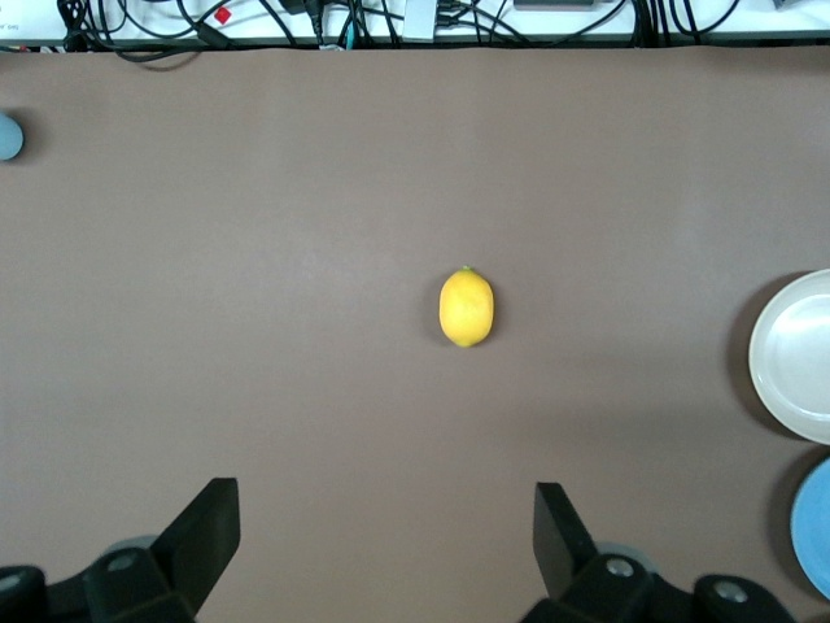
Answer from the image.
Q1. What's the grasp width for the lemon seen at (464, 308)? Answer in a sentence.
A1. Side to side, the width of the lemon seen at (464, 308) is about 2.3 in.

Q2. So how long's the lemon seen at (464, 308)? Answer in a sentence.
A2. In the real world, the longest dimension of the lemon seen at (464, 308) is about 3.6 in.

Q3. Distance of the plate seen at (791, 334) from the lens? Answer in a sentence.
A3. The plate seen at (791, 334) has a depth from the camera of 22.4 in.

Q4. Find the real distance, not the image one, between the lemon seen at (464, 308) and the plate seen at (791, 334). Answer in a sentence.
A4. As the crow flies, the lemon seen at (464, 308) to the plate seen at (791, 334) is 14.8 in.

